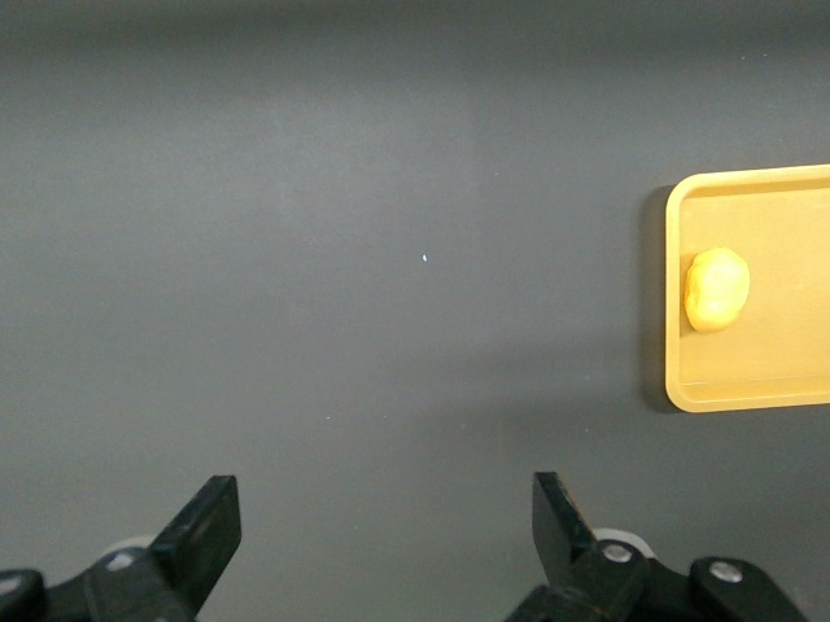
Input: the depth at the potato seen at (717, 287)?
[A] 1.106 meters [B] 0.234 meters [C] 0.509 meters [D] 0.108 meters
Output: C
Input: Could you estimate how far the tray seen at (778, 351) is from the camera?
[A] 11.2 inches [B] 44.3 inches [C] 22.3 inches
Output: C
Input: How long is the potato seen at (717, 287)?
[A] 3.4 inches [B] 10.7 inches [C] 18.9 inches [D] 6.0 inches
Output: A
